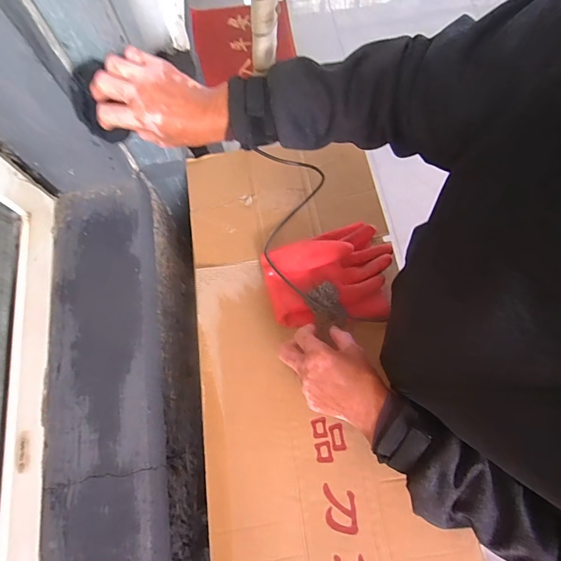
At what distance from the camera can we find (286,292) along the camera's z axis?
1.815ft

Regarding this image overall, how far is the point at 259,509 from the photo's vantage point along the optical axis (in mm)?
463

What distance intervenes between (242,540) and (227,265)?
37.5 cm

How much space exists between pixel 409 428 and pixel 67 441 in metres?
0.437

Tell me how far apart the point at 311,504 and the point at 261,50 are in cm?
57.3

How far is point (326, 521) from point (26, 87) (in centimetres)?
63.5

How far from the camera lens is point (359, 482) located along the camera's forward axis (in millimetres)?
478

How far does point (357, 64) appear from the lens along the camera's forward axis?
0.396 meters

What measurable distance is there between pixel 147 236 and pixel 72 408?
0.276m

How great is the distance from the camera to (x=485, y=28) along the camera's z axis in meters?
0.293

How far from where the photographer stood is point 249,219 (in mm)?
629

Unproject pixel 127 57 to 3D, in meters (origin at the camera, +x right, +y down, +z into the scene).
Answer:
(-0.180, -0.263, 0.432)

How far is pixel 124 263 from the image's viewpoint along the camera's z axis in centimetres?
57.5

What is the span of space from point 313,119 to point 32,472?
0.527m

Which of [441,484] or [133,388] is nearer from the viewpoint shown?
[441,484]

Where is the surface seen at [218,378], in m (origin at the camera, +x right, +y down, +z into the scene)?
(-0.088, 0.140, 0.522)

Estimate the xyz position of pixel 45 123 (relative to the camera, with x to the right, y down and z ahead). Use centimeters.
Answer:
(-30.8, -20.5, 48.0)

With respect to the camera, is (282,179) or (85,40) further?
(282,179)

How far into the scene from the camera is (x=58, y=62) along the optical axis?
437 millimetres

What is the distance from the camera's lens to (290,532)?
45.7 cm

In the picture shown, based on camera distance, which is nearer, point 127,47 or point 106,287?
point 127,47

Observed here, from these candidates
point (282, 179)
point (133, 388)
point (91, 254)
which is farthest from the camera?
point (282, 179)

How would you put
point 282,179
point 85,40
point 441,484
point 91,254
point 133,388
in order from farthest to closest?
point 282,179 → point 91,254 → point 133,388 → point 85,40 → point 441,484
